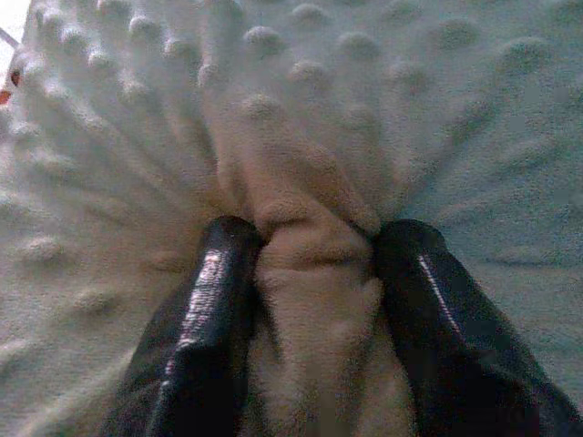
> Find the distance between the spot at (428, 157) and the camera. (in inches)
3.8 in from the camera.
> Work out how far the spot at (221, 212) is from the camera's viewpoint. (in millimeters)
Maybe 103 mm.
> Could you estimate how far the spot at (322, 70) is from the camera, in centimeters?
It's about 10.2 cm away.
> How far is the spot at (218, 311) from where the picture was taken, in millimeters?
67 mm from the camera.
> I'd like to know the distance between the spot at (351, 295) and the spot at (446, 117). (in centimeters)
Around 5.4 cm, point to point.
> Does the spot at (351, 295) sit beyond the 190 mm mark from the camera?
no
